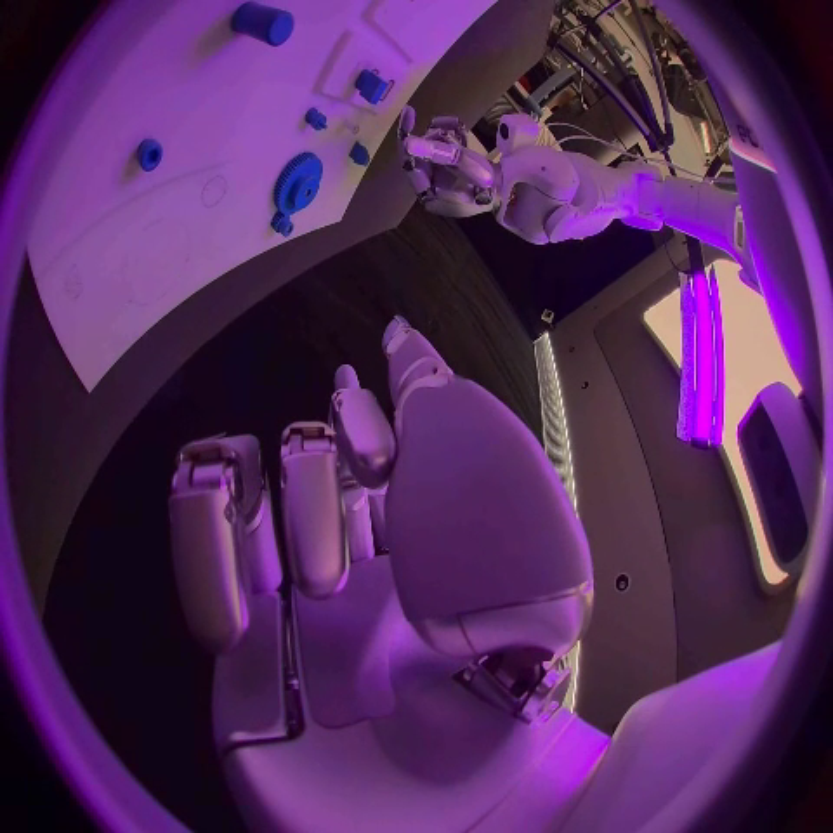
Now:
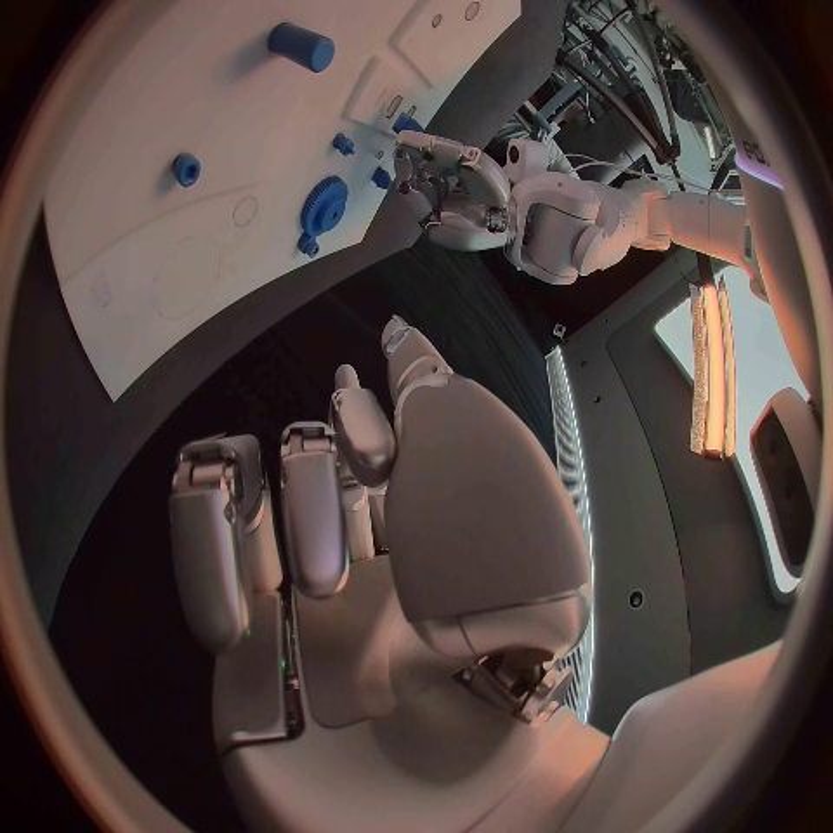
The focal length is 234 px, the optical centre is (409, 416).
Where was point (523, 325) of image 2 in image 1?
[511, 310]
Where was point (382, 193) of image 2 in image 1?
[361, 170]
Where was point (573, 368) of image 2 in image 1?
[561, 354]
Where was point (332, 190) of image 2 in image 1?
[305, 166]
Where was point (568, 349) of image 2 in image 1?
[556, 335]
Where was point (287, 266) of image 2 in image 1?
[261, 246]
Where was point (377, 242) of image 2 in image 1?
[358, 220]
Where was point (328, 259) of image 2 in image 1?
[306, 238]
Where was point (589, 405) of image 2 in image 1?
[576, 391]
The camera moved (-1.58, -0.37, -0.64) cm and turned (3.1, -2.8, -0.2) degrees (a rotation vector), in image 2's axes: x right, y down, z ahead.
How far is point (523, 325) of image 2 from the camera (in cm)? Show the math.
Match in image 1: (511, 310)
Lens distortion: too large to triangulate
Estimated depth ≈ 243.1 cm
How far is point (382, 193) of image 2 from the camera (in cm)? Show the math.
Match in image 1: (361, 170)
Lens distortion: too large to triangulate
Estimated depth ≈ 30.0 cm
